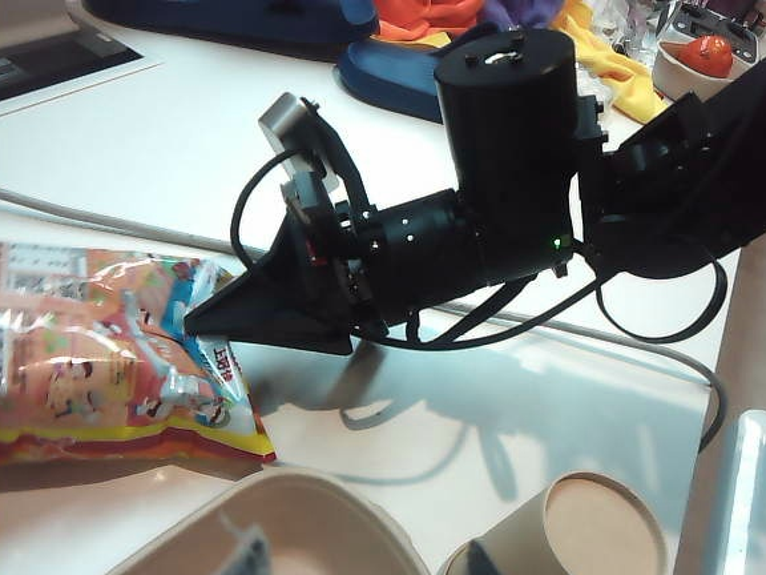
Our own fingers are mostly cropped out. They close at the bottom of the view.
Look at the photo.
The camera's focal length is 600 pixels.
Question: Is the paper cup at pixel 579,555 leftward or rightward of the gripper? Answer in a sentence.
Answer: For alignment with the paper cup at pixel 579,555, the direction of travel is right.

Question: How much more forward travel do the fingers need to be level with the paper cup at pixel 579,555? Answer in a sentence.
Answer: For the fingertips to be even with the paper cup at pixel 579,555, the arm must advance 9.4 centimetres.

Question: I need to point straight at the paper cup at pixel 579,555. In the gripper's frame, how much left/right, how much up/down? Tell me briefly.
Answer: It's 6.7 centimetres to the right and 10.9 centimetres down.

